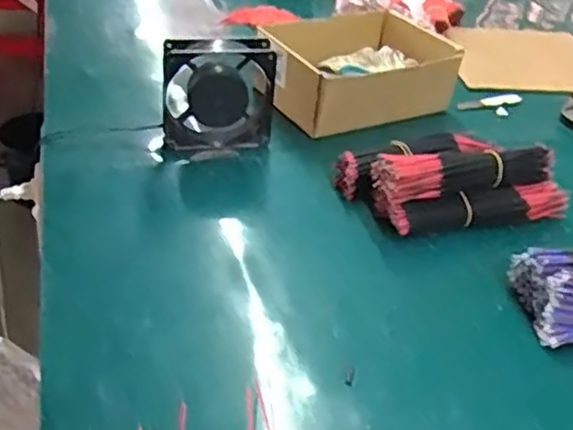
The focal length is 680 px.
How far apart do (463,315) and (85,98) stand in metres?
0.50

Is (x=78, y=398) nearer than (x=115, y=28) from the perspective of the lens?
Yes

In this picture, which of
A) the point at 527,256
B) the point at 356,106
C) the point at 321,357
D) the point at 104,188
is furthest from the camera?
the point at 356,106

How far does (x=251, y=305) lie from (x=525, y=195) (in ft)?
1.04

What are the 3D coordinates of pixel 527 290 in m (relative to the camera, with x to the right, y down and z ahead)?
(0.216, 0.067, 0.635)

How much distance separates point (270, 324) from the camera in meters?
0.59

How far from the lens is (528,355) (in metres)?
0.60

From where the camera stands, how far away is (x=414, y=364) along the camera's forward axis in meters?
0.57

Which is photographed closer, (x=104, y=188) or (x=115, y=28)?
(x=104, y=188)

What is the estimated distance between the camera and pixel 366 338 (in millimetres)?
584

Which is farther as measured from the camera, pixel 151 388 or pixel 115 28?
pixel 115 28

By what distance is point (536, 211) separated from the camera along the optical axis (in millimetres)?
723

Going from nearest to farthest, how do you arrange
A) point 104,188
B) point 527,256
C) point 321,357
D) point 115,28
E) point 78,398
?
point 78,398 → point 321,357 → point 527,256 → point 104,188 → point 115,28

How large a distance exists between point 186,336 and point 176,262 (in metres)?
0.09

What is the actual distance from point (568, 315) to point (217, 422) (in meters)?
0.31

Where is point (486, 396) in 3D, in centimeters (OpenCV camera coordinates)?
(15.4, 14.0, 55.3)

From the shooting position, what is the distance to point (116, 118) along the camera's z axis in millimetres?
780

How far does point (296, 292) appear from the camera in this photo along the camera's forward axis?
2.062 feet

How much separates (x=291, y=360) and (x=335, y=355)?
0.04 m

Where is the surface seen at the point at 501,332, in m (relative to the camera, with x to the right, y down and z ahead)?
(0.185, 0.100, 0.610)

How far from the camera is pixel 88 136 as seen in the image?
76.7 centimetres

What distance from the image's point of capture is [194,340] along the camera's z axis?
56.1cm

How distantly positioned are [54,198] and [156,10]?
1.889 ft
